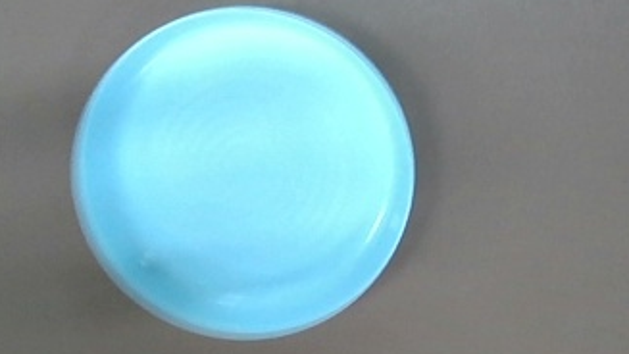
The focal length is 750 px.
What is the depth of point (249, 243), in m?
0.432
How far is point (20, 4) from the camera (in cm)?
40.3
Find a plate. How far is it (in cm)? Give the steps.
Location: (243, 170)
Edge pixels: (72, 173), (412, 173)
Apparent size = 412 - 72 = 340 px
Actual size ≈ 18.8 cm
Distance from the camera = focal length * actual size / apparent size = 750 * 18.8 / 340 = 41.5 cm
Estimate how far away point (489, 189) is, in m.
0.429
